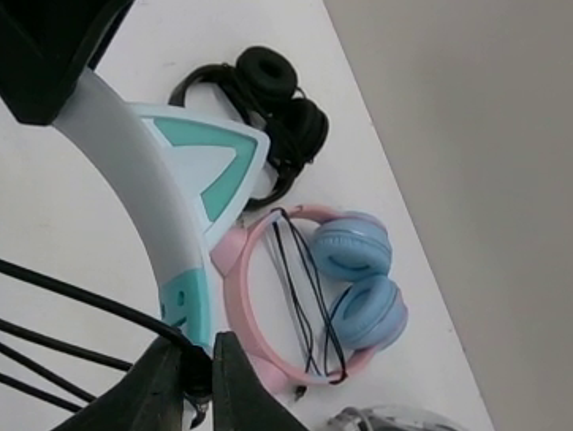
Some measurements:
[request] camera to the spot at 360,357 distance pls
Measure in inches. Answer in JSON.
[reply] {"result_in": 24.2}
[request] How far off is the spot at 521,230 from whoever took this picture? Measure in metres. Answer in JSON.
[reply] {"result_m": 0.756}
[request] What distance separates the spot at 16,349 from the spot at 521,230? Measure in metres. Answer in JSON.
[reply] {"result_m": 0.581}
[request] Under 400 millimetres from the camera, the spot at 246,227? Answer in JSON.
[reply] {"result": false}
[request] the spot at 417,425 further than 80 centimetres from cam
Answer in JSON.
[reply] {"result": false}
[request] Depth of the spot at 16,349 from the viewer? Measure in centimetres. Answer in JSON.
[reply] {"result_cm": 40.9}
